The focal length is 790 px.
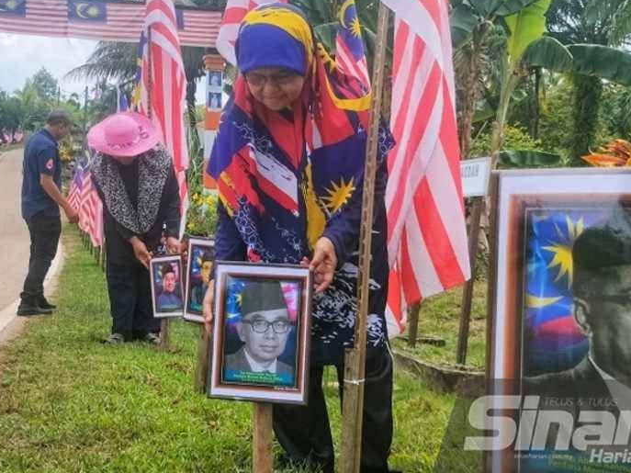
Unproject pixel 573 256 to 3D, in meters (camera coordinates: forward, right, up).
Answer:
(1.82, 0.59, -0.05)

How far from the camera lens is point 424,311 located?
10067 millimetres

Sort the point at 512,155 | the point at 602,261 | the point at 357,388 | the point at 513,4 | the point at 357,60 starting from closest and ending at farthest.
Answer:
1. the point at 602,261
2. the point at 357,388
3. the point at 357,60
4. the point at 513,4
5. the point at 512,155

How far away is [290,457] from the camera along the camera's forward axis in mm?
3001

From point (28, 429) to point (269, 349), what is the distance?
133cm

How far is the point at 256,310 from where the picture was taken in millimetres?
2544

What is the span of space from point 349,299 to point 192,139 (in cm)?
2057

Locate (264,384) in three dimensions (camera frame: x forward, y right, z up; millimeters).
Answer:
(2520, -165, -474)

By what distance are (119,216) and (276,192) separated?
307 cm

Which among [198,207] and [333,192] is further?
[198,207]

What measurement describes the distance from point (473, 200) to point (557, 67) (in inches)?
103

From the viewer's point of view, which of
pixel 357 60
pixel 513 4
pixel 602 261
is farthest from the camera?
pixel 513 4

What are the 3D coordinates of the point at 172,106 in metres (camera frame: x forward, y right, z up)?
(5.89, -1.07, 0.96)

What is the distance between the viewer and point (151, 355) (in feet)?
17.0

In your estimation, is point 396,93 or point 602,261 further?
point 396,93

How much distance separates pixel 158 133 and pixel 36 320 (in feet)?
6.94

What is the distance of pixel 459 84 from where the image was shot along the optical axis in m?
10.3

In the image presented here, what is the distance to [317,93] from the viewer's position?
2.70 m

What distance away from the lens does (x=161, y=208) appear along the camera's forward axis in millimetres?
5641

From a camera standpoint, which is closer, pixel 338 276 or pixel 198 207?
pixel 338 276

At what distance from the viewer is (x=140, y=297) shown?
6.05 metres

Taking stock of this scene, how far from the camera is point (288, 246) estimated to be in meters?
2.84

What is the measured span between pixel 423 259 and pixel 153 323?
3476 millimetres
